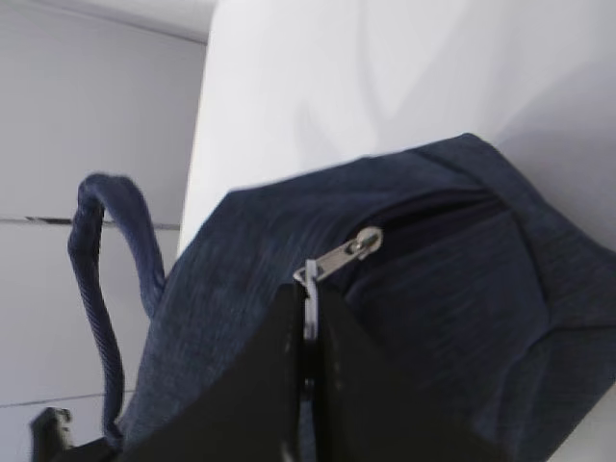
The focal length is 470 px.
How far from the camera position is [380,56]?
15.65 inches

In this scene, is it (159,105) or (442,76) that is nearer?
(442,76)

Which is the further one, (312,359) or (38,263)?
(38,263)

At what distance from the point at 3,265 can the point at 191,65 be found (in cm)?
54.0

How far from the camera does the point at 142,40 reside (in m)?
0.98

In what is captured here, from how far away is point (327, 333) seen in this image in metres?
0.09

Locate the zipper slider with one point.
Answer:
[351, 252]

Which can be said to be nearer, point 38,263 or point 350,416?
point 350,416

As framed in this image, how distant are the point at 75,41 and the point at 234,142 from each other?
505mm

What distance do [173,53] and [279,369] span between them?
1.03 metres

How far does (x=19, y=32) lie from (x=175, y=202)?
16.98 inches

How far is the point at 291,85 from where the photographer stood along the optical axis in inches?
20.80

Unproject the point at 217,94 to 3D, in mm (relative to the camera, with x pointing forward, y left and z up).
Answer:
(731, 144, 183)

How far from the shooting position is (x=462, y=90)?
0.32 meters

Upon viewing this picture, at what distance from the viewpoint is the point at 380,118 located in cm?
38.9

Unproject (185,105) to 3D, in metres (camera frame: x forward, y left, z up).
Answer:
(1.025, 0.270, 0.234)

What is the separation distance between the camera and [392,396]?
0.07m

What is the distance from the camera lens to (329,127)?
0.45m
